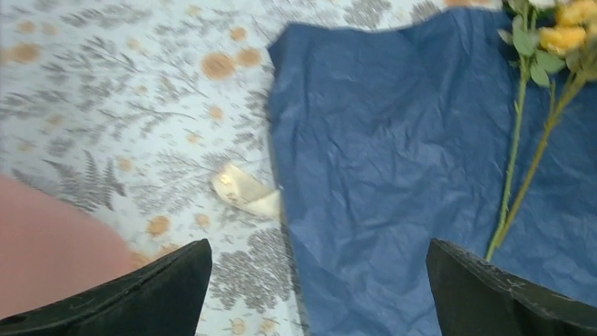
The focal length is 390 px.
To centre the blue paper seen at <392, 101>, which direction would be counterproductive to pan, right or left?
Left.
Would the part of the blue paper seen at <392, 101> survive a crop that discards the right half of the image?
No.
